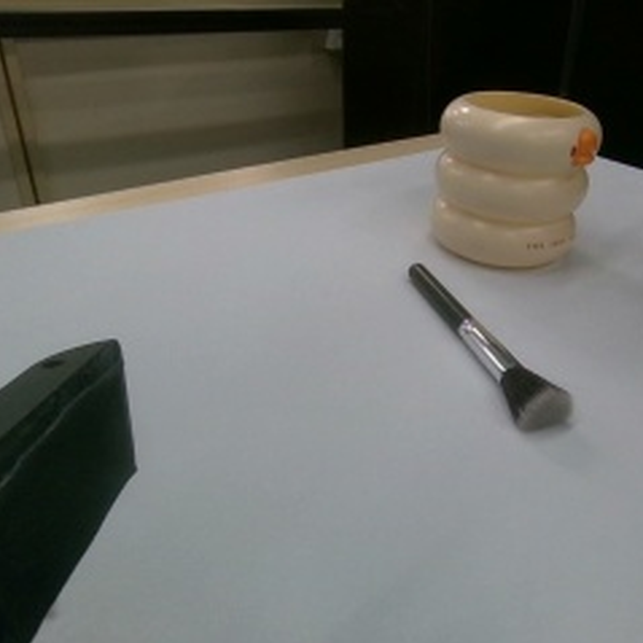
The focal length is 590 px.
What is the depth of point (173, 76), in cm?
153.6
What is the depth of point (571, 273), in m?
0.394
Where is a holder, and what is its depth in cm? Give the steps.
Location: (512, 176)
Endpoints: (438, 173), (588, 186)
Span in the image = √((588 - 438)² + (186 - 173)²) = 151 px
Actual span ≈ 9.6 cm
Depth = focal length · actual span / span in the image = 590 · 9.6 / 151 = 37.5 cm
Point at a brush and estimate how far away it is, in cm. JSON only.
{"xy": [488, 351], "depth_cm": 29.2}
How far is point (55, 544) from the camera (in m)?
0.070
